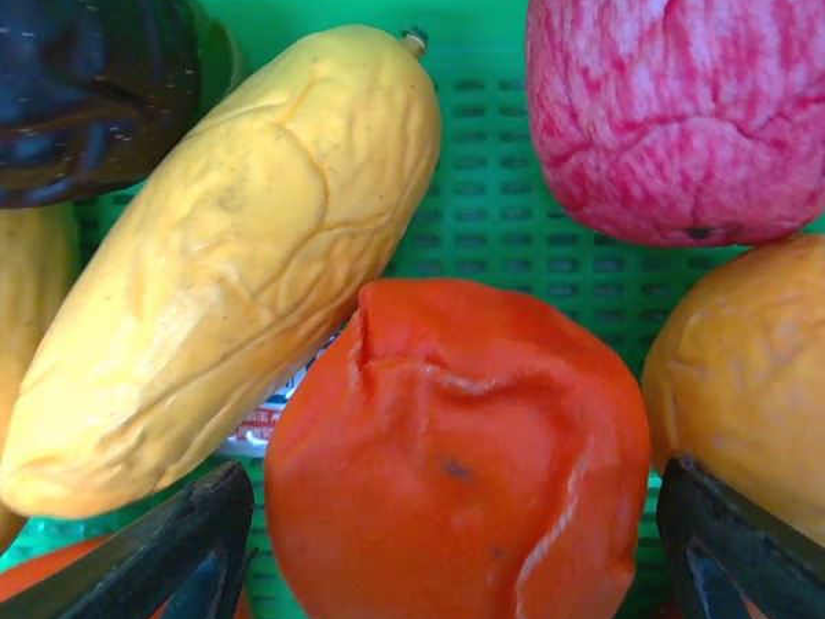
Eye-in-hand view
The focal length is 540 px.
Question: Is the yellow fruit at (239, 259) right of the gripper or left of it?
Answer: left

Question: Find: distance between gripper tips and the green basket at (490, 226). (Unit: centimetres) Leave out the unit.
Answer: 7.3

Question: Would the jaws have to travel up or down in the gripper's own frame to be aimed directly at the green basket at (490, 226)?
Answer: up

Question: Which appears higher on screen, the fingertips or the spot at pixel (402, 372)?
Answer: the spot at pixel (402, 372)

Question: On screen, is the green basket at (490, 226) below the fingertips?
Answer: no

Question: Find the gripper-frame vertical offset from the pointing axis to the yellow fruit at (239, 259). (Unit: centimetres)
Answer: 3.6 up

